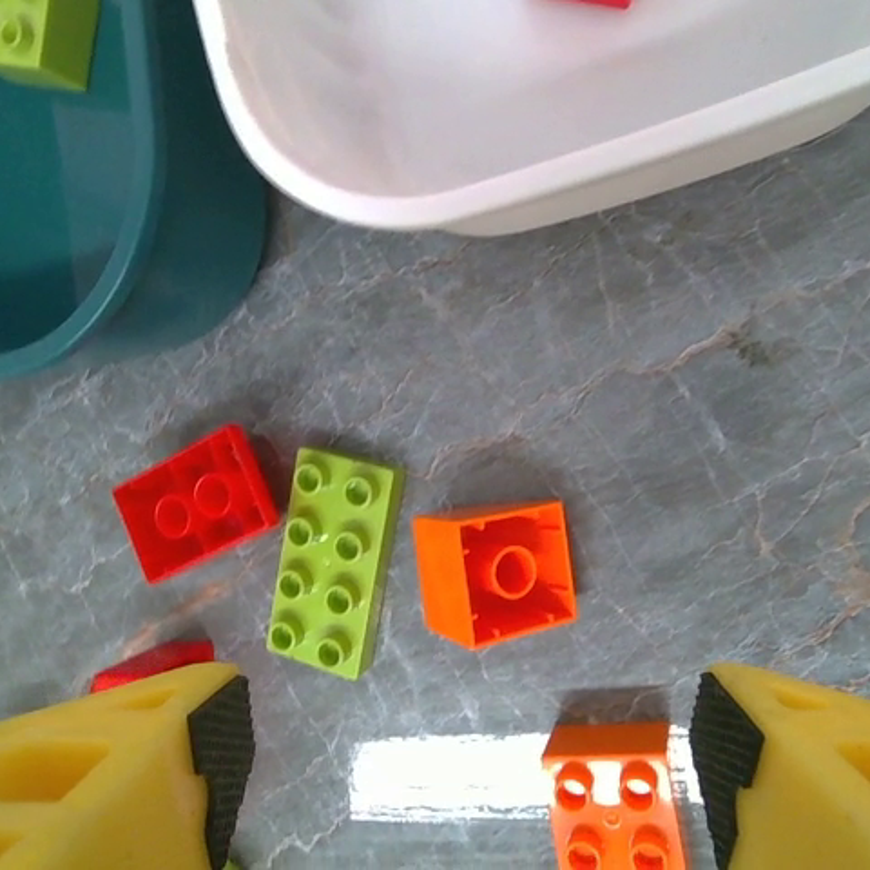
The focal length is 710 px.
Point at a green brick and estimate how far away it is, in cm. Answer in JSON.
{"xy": [345, 499], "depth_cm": 20.1}
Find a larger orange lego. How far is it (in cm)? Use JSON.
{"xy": [611, 805], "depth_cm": 17.3}
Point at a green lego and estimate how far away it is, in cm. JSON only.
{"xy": [28, 40], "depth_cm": 21.8}
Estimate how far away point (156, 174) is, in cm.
15.4
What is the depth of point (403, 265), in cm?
20.6
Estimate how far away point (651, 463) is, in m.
0.187
